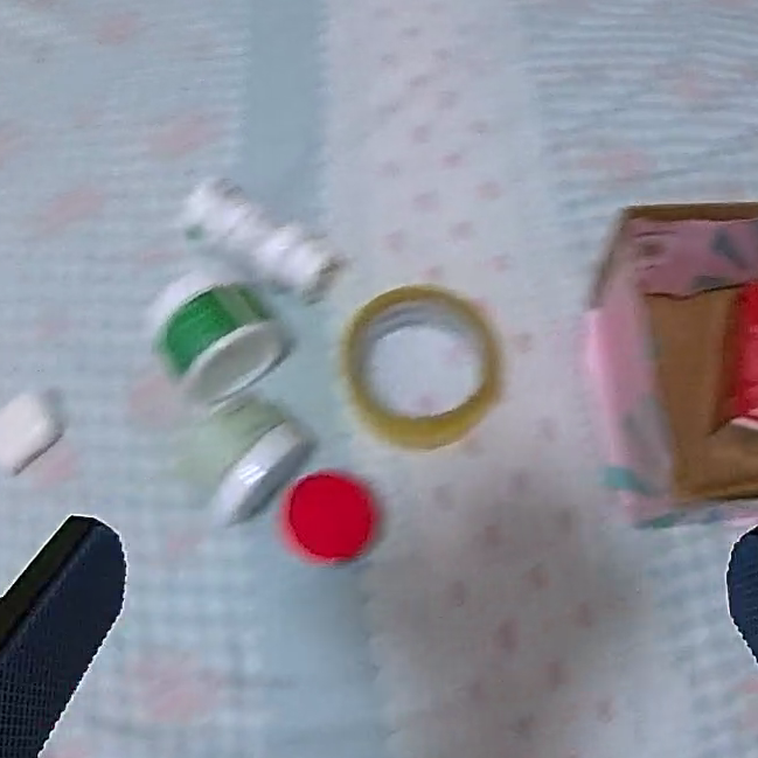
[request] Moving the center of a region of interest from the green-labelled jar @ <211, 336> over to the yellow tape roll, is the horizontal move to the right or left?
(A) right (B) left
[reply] (A)
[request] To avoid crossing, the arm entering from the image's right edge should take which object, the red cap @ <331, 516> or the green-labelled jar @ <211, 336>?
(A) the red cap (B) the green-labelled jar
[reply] (A)
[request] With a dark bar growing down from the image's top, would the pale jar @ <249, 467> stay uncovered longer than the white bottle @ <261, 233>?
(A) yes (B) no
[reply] (A)
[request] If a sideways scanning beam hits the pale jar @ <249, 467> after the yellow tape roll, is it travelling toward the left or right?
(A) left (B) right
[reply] (A)
